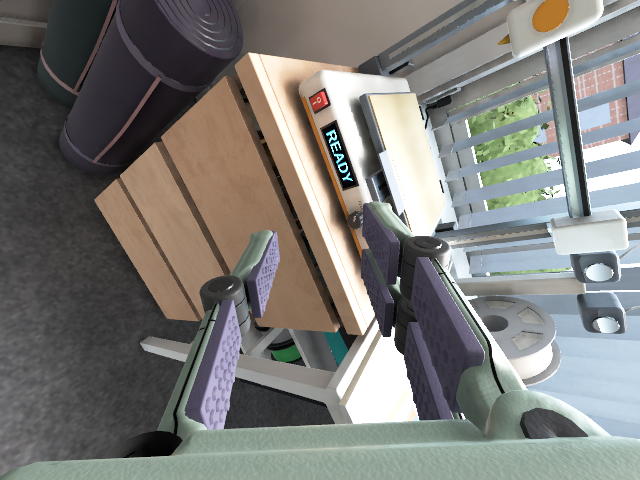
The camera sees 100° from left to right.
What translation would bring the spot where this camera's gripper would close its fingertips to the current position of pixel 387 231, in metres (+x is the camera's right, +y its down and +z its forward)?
(0.025, -0.013, -0.027)

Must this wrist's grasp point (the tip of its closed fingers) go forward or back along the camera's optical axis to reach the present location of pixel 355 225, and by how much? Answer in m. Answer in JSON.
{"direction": "forward", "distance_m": 0.252}

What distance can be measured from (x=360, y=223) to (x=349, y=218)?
18 mm

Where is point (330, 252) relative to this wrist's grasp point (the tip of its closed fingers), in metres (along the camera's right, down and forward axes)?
(0.014, 0.008, 0.252)

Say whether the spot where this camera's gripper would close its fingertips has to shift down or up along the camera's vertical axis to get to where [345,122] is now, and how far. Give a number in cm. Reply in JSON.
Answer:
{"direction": "up", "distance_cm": 16.5}

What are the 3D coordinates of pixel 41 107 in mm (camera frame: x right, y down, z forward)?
(-774, -368, 750)

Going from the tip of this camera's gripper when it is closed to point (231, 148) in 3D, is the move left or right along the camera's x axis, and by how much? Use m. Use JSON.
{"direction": "left", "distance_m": 0.129}

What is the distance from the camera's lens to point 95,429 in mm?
739

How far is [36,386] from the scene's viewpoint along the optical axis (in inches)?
26.29

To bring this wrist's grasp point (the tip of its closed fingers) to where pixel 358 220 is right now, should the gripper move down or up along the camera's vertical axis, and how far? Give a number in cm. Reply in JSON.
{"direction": "up", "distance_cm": 3.7}

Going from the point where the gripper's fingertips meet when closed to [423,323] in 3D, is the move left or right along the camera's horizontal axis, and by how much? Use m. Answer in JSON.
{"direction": "right", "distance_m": 0.029}

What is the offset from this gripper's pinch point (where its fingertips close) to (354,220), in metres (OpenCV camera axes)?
(0.048, -0.037, 0.249)

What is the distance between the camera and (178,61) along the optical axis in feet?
1.437

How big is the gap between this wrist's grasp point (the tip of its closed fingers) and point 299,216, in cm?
25.6

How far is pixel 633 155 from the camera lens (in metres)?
0.616

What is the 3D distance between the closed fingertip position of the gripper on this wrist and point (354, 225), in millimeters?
260

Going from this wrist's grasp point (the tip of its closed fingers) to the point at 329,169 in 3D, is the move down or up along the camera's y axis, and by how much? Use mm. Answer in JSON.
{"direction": "up", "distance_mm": 110}

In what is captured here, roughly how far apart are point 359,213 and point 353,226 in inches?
0.80

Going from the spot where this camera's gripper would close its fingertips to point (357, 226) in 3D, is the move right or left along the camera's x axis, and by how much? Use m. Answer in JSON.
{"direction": "right", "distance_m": 0.053}
